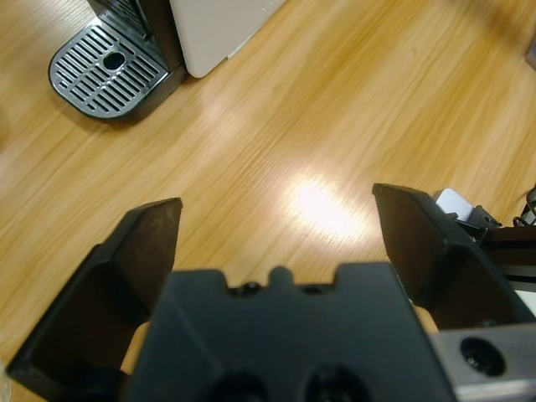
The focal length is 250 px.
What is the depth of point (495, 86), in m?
0.32
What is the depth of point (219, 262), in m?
0.23
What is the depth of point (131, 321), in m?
0.08
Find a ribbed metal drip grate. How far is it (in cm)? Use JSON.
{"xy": [103, 92], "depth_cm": 20.8}
